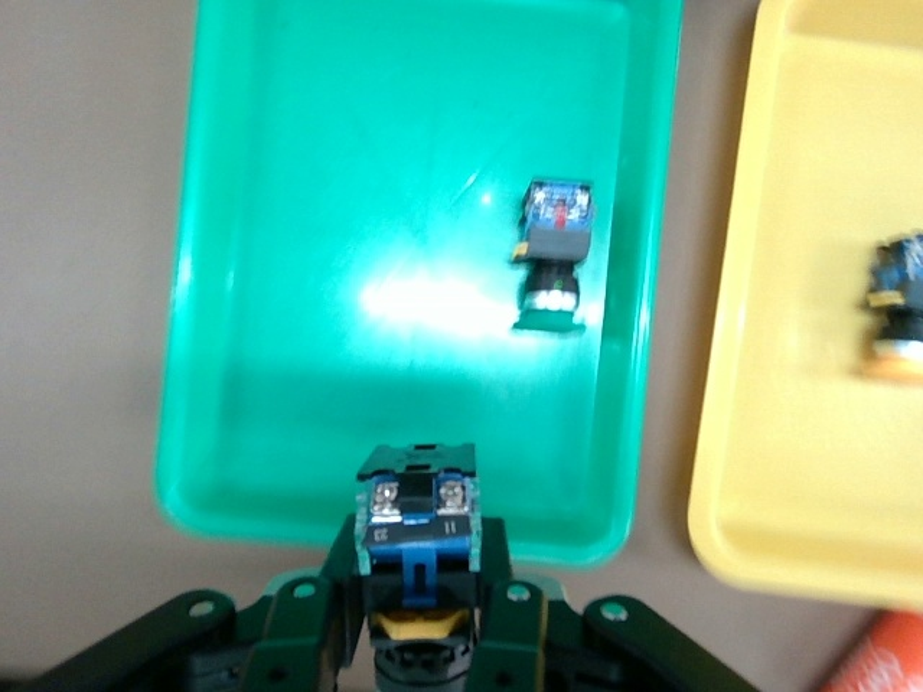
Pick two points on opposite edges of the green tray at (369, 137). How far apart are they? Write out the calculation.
Actual size ≈ 24.7 cm
Edge pixels: (178, 243), (652, 287)
Apparent size = √((652 − 178)² + (287 − 243)²) = 476 px
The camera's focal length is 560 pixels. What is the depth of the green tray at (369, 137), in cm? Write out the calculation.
Distance from the camera = focal length × actual size / apparent size = 560 × 24.7 / 476 = 29.1 cm
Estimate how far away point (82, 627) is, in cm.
31.0
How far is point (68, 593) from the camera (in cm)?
31.0
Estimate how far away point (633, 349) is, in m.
0.298
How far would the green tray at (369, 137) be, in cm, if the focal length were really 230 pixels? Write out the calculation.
Distance from the camera = focal length × actual size / apparent size = 230 × 24.7 / 476 = 11.9 cm
